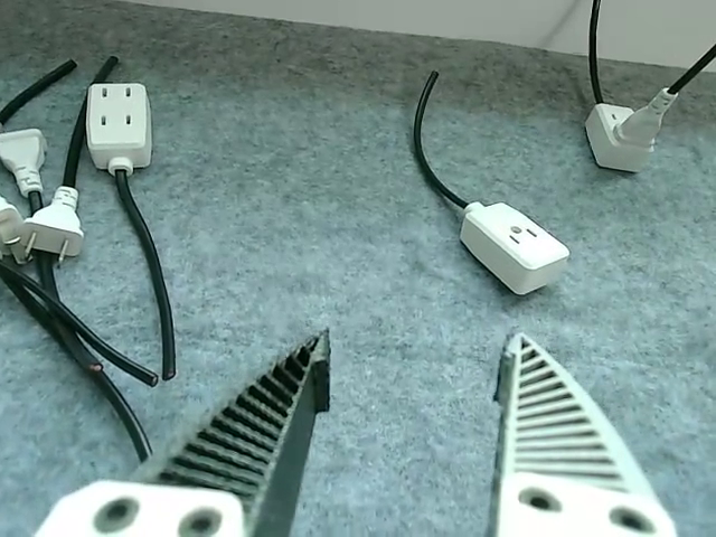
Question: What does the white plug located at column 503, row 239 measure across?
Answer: 3.4 cm.

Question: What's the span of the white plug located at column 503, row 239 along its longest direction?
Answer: 5.5 cm.

